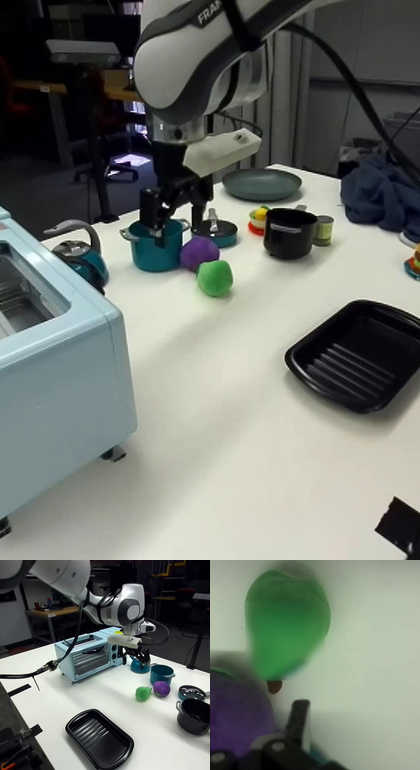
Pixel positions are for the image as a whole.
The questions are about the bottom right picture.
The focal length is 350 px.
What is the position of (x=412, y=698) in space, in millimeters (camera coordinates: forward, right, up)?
(306, 88, -30)

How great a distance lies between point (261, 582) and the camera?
0.803ft

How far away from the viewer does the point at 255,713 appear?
284mm

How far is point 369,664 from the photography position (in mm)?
298

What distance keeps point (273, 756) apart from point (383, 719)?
0.221 metres

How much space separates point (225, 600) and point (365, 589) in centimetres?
11.5

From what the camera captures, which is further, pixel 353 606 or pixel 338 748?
pixel 338 748

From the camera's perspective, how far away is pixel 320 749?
13.20 inches

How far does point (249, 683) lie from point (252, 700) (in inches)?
0.90

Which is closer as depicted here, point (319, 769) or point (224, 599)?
point (319, 769)

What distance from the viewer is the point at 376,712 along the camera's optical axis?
31.5cm

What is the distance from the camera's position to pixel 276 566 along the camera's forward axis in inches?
10.84

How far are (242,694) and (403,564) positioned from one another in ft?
0.541

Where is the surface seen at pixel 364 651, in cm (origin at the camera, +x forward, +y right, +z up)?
(29.4, 4.3, 1.1)

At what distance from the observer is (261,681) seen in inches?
12.30

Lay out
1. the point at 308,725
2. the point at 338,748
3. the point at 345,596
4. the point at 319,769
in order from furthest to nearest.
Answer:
the point at 338,748 > the point at 345,596 > the point at 308,725 > the point at 319,769

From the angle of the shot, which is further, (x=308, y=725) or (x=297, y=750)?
(x=308, y=725)

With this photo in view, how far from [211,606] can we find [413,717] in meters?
0.202

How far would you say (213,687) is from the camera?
275mm

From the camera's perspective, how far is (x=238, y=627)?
0.296 m

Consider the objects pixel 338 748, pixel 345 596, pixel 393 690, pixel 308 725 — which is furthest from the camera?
pixel 338 748

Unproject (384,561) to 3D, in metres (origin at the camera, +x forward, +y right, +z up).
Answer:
(0.265, 0.054, 0.080)

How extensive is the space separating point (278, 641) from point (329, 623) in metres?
0.058
